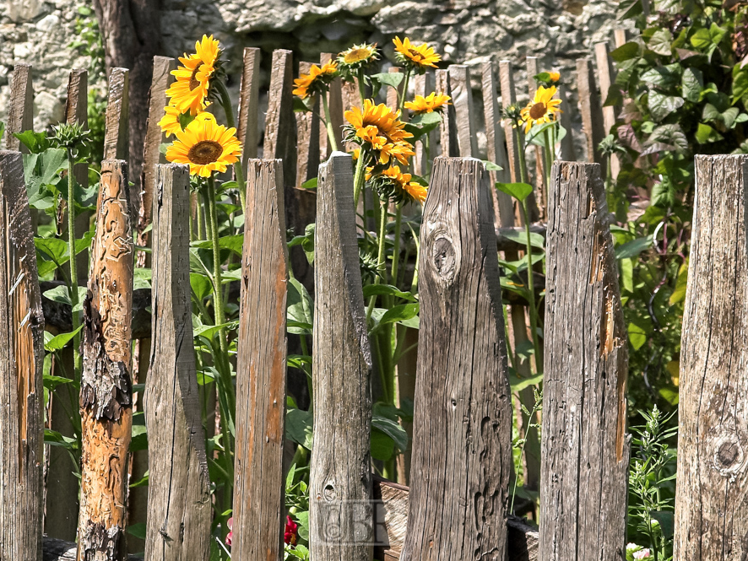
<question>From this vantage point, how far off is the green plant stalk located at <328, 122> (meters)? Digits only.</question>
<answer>2.48</answer>
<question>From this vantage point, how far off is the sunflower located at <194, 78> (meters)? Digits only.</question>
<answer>2.20</answer>
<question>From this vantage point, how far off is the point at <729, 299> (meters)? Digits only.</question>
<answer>1.68</answer>
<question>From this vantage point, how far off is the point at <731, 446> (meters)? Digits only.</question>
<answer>1.69</answer>
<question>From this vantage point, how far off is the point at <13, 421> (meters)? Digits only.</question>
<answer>2.00</answer>
